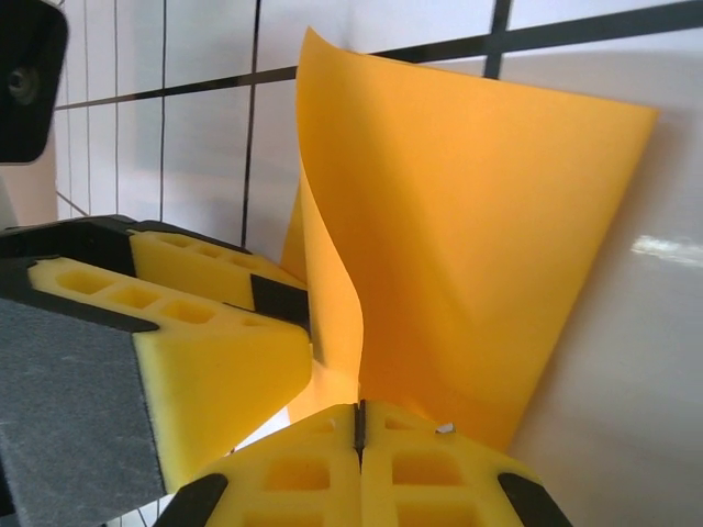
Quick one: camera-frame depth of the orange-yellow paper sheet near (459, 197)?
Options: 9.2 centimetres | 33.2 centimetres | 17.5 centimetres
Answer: 9.2 centimetres
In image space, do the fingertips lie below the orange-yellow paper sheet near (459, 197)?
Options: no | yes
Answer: yes
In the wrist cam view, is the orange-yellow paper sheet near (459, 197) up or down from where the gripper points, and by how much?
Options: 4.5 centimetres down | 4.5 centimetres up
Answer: 4.5 centimetres up
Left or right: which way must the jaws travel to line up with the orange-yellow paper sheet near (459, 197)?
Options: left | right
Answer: right
